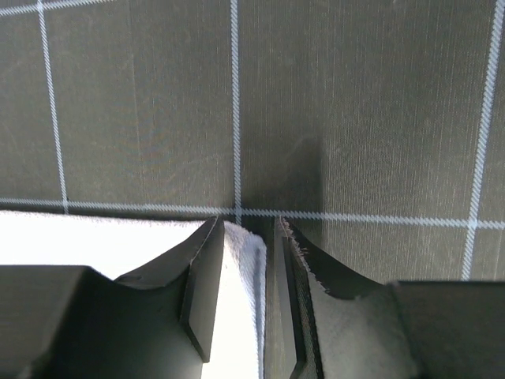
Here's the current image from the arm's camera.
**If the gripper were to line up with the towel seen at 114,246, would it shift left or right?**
Confirmed: left.

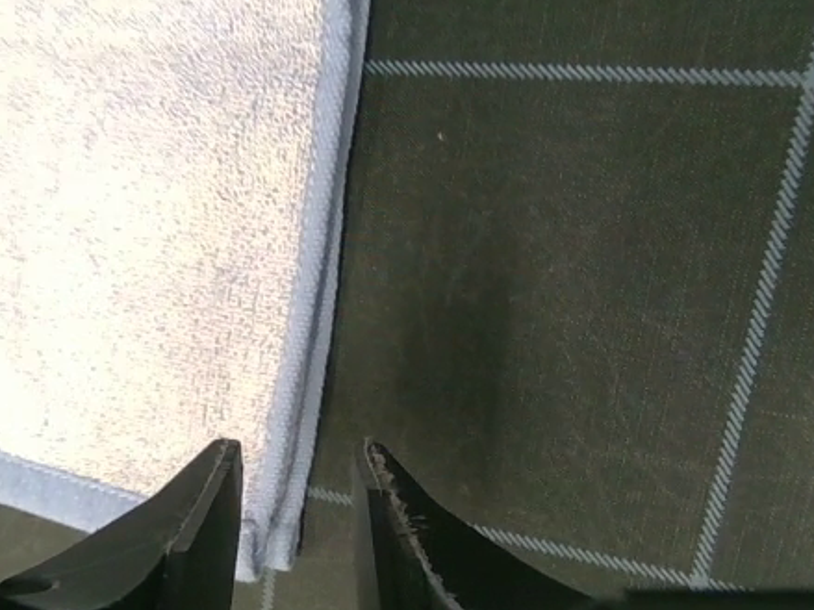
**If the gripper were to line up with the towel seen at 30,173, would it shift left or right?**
Confirmed: left.

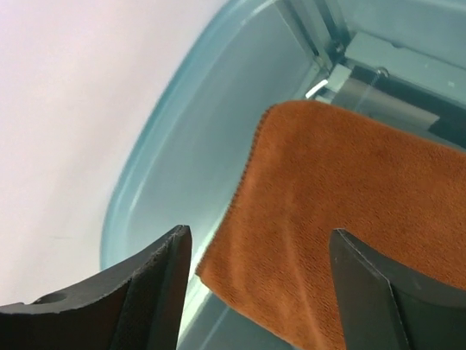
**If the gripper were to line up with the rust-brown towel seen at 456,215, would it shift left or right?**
Confirmed: right.

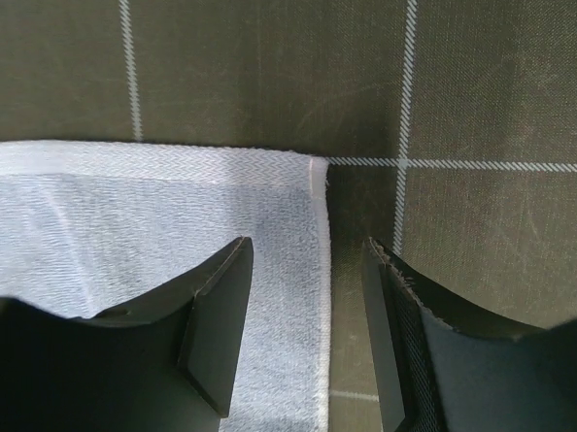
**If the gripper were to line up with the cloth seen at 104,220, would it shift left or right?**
Confirmed: left.

